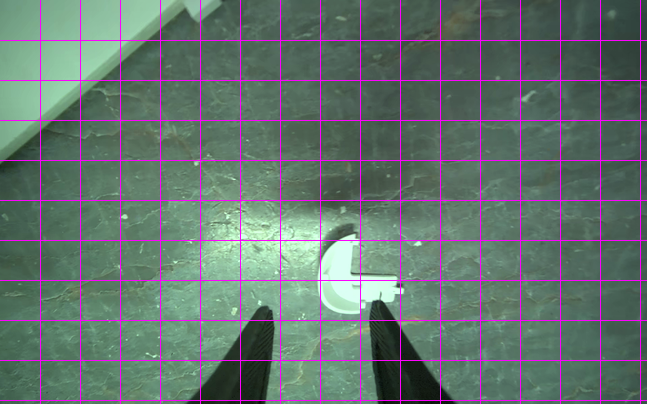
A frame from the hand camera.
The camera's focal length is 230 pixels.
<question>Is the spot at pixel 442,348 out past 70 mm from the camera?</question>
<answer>Yes</answer>
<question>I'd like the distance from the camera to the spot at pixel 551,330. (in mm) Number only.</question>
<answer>166</answer>
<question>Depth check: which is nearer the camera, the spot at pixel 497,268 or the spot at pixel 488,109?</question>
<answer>spot at pixel 488,109</answer>
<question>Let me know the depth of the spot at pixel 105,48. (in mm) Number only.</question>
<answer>108</answer>
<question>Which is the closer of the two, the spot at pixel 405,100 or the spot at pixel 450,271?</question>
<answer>spot at pixel 405,100</answer>
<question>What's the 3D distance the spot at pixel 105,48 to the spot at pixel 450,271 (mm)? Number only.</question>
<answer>225</answer>
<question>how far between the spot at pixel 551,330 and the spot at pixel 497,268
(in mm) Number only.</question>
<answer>72</answer>
